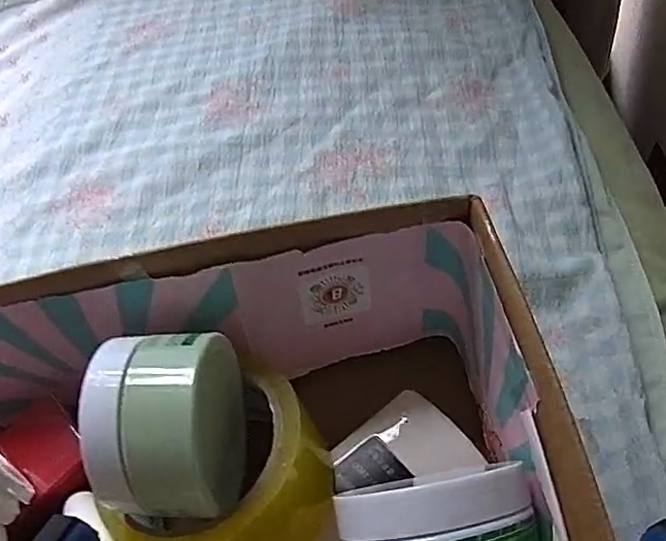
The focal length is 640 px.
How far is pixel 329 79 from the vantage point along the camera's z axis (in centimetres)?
44.5

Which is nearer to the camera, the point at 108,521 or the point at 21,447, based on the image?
the point at 108,521

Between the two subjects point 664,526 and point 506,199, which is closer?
point 664,526

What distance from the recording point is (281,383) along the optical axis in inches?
9.35

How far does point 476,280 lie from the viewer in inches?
9.38

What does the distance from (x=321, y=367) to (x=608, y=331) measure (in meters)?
0.146

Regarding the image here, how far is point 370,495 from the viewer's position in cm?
18.3

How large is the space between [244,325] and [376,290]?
0.057 meters

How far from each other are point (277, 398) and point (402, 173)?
0.194 metres

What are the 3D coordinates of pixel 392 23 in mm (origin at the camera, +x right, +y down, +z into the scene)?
(46, -204, 488)

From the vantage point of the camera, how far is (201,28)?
1.679 feet

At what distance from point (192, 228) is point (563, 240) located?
21.5 centimetres

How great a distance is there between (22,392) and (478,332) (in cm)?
21.8

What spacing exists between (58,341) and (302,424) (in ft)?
0.385

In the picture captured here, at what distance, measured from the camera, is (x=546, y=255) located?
33.3cm

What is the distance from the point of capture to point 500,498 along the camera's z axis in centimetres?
18.0

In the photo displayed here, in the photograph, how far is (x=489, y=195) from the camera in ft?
1.198

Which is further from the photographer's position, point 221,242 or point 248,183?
point 248,183

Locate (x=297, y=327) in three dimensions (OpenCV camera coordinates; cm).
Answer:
(-1.5, 2.4, 26.9)

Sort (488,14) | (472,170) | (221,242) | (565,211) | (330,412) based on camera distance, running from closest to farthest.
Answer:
(221,242) < (330,412) < (565,211) < (472,170) < (488,14)

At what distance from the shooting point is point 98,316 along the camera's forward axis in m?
0.249

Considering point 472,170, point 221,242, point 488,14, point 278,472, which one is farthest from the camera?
point 488,14

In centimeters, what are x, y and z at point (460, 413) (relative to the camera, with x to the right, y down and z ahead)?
(5.8, 6.4, 27.6)
